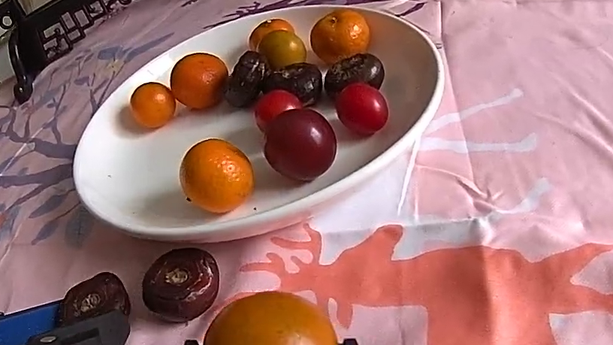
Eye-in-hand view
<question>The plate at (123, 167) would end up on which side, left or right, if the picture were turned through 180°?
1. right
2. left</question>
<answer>1. right</answer>
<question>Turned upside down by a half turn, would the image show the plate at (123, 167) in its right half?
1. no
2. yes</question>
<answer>2. yes</answer>
